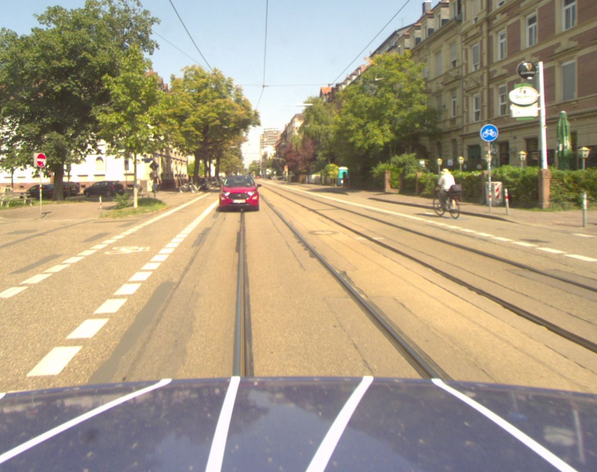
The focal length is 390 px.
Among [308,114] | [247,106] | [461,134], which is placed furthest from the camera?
[308,114]

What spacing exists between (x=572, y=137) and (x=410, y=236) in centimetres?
1769

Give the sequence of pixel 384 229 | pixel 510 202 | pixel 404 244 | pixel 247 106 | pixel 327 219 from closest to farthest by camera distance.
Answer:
pixel 404 244 < pixel 384 229 < pixel 327 219 < pixel 510 202 < pixel 247 106

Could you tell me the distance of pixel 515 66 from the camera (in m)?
25.5

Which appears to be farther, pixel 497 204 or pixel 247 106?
pixel 247 106

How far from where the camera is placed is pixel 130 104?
17.8 m

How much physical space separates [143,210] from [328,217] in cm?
836

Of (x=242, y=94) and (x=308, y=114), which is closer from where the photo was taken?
(x=242, y=94)

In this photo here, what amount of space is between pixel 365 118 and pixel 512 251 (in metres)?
24.5

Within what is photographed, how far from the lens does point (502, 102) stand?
90.3 ft

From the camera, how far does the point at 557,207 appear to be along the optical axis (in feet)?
52.2

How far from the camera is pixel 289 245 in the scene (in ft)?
31.3

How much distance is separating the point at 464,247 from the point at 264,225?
6179 mm

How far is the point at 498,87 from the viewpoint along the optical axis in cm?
2738

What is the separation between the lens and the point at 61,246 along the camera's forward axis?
375 inches

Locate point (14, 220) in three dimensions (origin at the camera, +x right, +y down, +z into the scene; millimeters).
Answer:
(-12414, -565, 15425)

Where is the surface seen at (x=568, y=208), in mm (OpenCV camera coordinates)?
(9575, -1116, 15951)

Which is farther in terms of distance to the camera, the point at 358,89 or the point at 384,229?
the point at 358,89

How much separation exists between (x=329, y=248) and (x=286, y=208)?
10922mm

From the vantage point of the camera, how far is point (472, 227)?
1299cm

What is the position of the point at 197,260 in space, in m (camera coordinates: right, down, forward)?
(-2.07, 0.49, 7.76)

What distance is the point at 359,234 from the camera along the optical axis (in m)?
11.3

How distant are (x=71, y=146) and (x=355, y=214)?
55.8 feet
